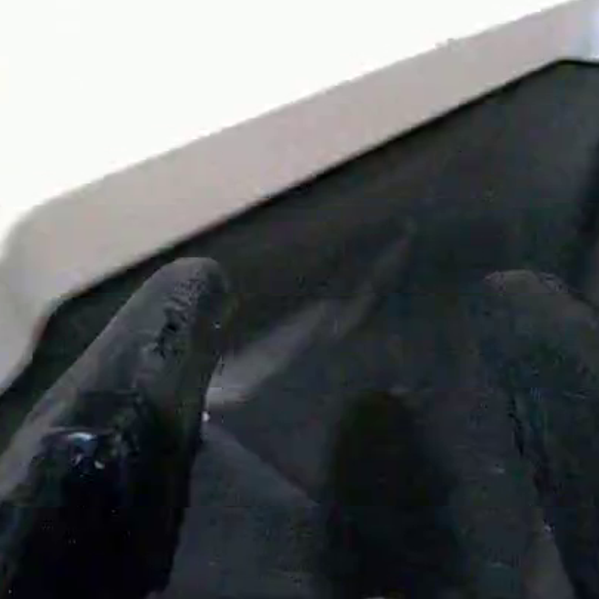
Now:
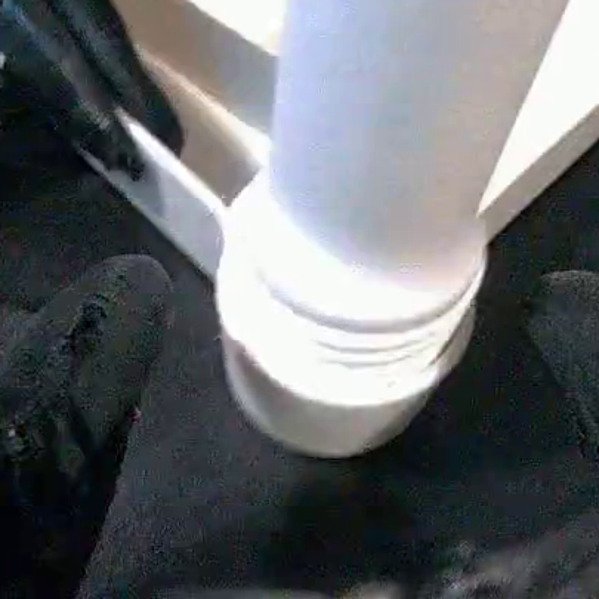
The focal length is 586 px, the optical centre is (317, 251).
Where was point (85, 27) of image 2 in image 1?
out of view
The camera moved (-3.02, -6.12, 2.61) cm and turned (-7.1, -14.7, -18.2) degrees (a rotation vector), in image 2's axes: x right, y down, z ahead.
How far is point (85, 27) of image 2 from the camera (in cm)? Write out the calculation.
Match in image 1: out of view, so can't triangulate
Estimated depth ≈ 18.3 cm
